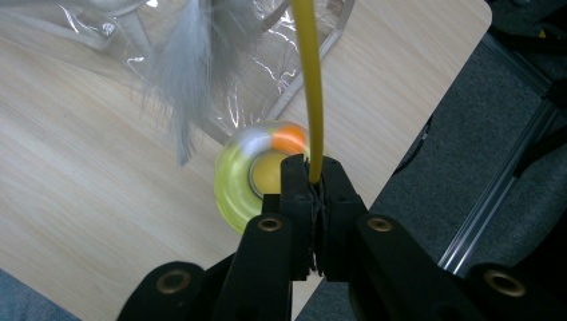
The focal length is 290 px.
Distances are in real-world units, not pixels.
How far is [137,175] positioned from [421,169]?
100.4 cm

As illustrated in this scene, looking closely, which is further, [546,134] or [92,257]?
[546,134]

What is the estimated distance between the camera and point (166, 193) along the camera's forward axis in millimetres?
317

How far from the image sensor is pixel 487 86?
3.661ft

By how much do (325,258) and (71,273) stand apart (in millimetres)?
329

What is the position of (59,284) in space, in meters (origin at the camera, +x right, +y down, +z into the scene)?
(-0.230, 0.128, 0.297)

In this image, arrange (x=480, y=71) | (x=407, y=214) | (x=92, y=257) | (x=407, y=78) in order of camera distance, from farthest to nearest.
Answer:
(x=480, y=71) → (x=407, y=214) → (x=407, y=78) → (x=92, y=257)

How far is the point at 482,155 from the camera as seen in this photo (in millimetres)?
1096

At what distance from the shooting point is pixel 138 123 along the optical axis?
1.039ft

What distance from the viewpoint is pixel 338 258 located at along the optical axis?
0.081 m

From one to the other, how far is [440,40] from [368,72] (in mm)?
113

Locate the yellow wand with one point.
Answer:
(308, 80)

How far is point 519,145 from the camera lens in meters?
1.119

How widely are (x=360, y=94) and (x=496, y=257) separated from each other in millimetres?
1119

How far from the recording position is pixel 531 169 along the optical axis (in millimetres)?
1123

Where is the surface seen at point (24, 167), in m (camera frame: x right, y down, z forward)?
(-0.267, 0.008, 0.299)

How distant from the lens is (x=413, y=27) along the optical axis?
0.373 meters

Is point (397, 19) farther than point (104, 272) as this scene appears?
Yes
